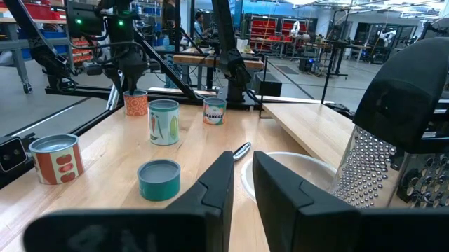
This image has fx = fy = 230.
As a shutter curtain closes across the frame starting from the right, which is hidden last, the small orange-lettered can seen at column 55, row 149 or the veg can seen at column 164, row 108? Answer: the small orange-lettered can
Would pulling the small orange-lettered can seen at column 55, row 149 toward the grater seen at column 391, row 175 mean dragging it to the right in the image? Answer: yes
If I put my fingers on the left side of the grater, from the camera's view, are they between the grater and the veg can seen at column 164, row 108? Answer: yes
With a dark bar growing down from the image's top, would the small orange-lettered can seen at column 55, row 149 stay uncovered longer than the veg can seen at column 164, row 108? Answer: yes
